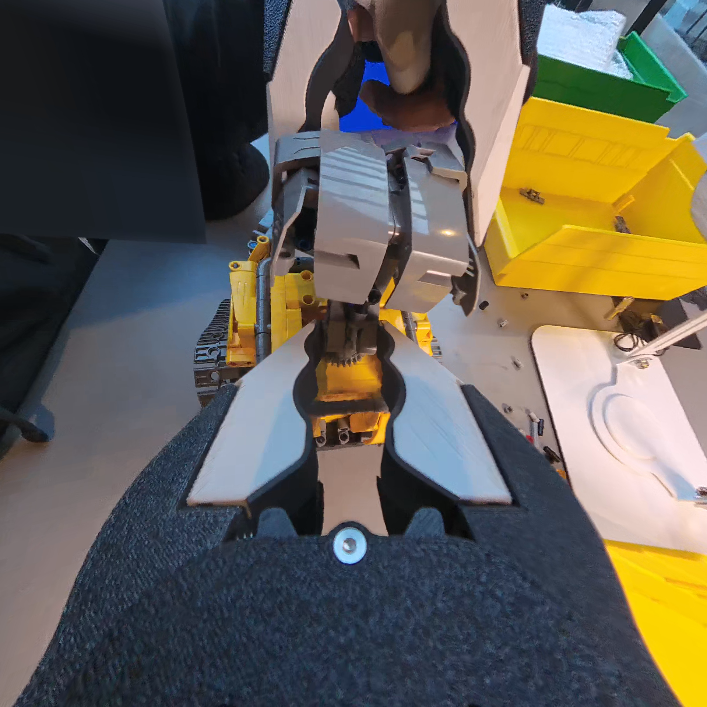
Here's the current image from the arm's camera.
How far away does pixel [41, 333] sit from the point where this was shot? Approximately 223 mm
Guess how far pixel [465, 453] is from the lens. Approximately 72 mm
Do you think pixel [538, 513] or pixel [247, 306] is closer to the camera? Pixel [538, 513]
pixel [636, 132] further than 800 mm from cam Nope
